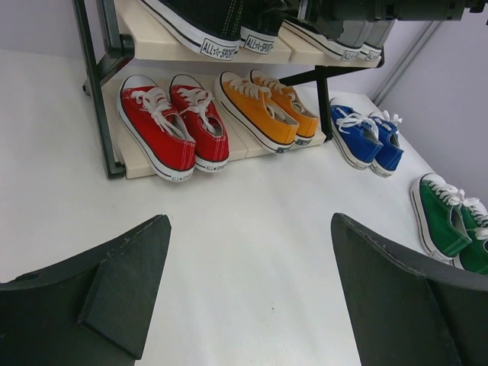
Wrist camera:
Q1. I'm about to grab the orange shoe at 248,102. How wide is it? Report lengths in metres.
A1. 0.082 metres

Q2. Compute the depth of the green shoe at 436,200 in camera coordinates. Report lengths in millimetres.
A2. 642 millimetres

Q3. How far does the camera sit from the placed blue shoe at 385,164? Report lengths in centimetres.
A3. 70.3 centimetres

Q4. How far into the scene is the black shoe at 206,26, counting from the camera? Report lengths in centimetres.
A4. 30.3 centimetres

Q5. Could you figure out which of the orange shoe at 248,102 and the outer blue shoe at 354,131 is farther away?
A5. The outer blue shoe

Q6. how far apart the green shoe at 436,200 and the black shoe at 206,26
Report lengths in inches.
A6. 23.6 inches

